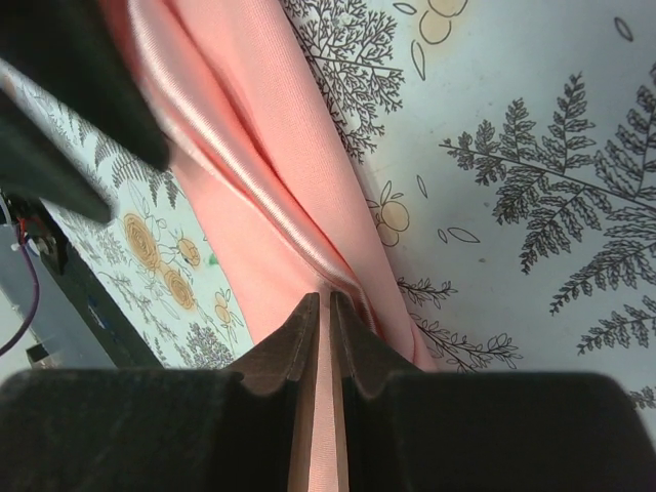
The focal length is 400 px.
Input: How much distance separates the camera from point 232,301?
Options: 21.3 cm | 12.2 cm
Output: 21.3 cm
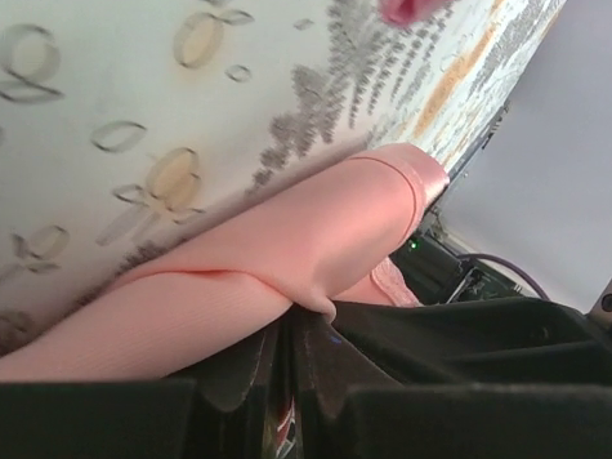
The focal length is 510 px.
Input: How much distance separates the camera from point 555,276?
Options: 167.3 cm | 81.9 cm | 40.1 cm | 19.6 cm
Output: 81.9 cm
